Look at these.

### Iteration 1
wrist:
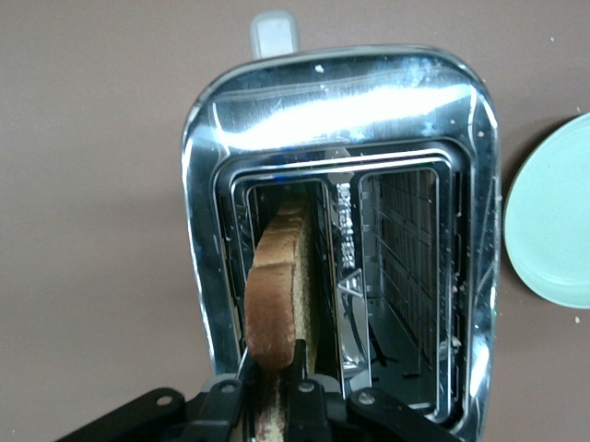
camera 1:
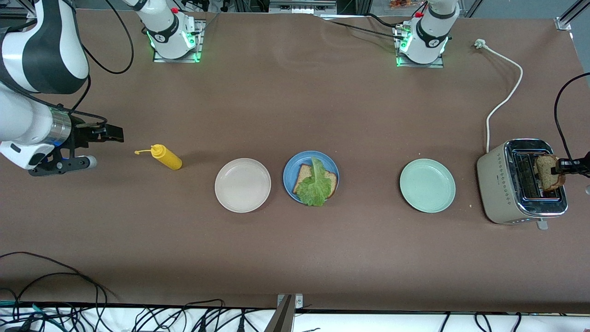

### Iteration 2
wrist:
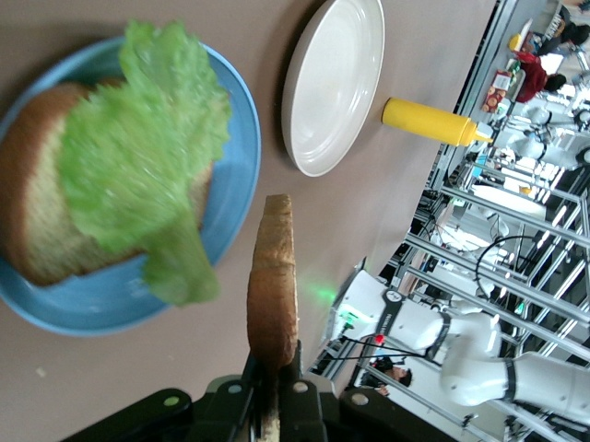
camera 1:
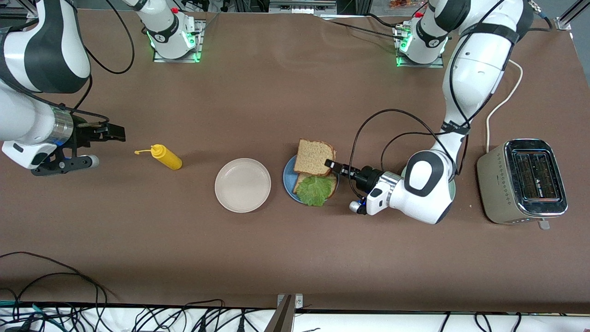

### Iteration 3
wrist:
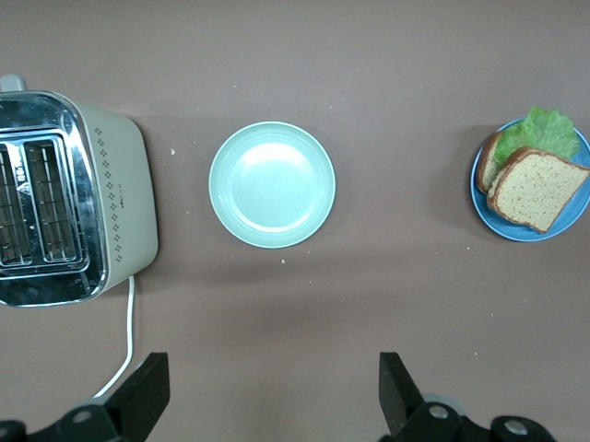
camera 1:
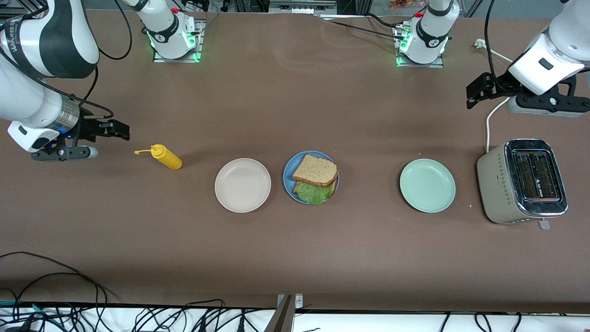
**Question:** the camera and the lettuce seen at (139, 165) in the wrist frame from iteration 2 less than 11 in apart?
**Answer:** yes

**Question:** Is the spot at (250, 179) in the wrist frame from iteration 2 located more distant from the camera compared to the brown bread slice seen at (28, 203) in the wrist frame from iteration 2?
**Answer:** yes

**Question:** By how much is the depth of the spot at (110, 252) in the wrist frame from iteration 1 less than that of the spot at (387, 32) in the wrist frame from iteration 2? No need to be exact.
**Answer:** 6 in

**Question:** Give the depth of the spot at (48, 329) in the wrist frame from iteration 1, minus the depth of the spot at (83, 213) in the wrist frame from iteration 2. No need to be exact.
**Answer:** 8 in

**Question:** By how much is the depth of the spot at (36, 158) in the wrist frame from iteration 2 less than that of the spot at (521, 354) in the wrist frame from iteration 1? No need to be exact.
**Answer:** 10 in

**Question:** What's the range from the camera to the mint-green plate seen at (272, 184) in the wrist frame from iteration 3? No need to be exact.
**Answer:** about 23 in

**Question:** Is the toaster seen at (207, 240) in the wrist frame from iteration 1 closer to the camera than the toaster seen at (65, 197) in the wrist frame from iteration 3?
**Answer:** yes

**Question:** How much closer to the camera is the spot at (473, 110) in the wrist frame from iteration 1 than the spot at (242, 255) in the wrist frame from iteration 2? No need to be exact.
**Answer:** 10 in

